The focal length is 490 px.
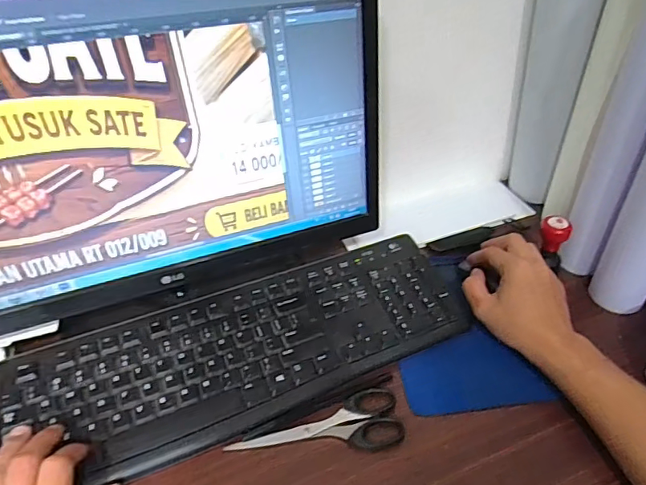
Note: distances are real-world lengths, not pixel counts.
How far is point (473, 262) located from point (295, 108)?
265mm

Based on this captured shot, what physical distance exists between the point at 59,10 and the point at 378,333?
36.9 centimetres

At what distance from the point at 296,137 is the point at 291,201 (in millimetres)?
66

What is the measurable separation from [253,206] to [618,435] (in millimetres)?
379

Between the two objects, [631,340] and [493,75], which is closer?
[631,340]

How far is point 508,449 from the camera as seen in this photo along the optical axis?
0.416m

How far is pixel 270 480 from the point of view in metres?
0.413

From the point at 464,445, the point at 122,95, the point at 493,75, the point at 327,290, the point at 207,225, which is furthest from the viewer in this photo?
the point at 493,75

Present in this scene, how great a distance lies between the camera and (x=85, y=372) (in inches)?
18.67

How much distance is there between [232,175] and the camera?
45.2cm

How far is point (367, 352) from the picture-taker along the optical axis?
48.6 centimetres

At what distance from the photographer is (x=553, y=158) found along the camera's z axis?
62.4 centimetres

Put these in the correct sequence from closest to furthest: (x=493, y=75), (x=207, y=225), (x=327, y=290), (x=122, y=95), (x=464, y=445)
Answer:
(x=122, y=95) → (x=464, y=445) → (x=207, y=225) → (x=327, y=290) → (x=493, y=75)

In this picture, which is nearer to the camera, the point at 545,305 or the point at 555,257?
the point at 545,305

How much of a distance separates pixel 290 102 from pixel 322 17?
0.241 ft

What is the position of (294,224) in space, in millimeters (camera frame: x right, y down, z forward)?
(-27, -18, 502)

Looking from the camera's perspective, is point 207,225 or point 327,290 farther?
point 327,290

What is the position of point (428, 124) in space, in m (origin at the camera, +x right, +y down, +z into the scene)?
(0.159, -0.175, 0.721)

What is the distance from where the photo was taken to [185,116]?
40.9cm

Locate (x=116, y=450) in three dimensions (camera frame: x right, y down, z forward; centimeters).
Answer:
(-17.1, 17.4, 43.1)

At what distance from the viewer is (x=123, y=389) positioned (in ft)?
1.516

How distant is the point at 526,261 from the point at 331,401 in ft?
0.793

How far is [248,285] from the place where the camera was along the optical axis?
21.46 inches
